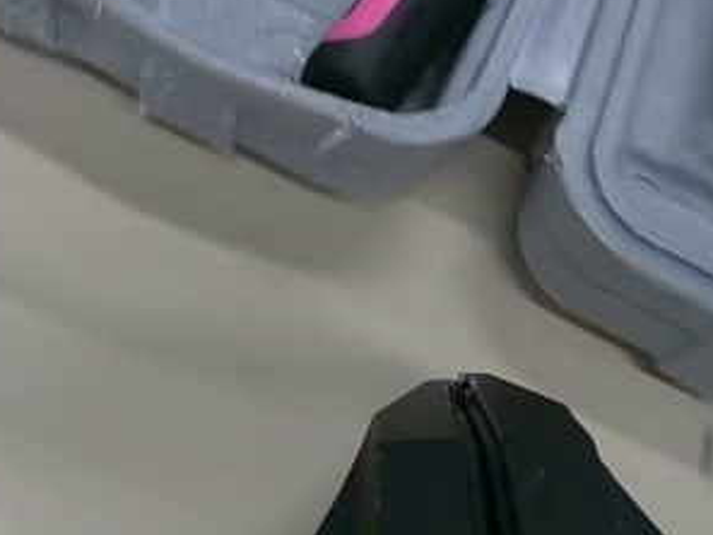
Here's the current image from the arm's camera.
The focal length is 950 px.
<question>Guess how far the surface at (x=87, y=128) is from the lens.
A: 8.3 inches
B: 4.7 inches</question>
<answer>B</answer>
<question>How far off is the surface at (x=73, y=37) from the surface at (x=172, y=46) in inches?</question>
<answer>0.6 inches</answer>
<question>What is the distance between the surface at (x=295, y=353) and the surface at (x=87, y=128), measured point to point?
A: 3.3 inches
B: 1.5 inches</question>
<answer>B</answer>
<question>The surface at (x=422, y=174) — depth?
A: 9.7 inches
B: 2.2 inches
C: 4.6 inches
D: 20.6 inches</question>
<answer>C</answer>
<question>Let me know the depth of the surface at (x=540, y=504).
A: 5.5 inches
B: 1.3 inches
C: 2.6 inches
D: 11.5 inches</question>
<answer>C</answer>
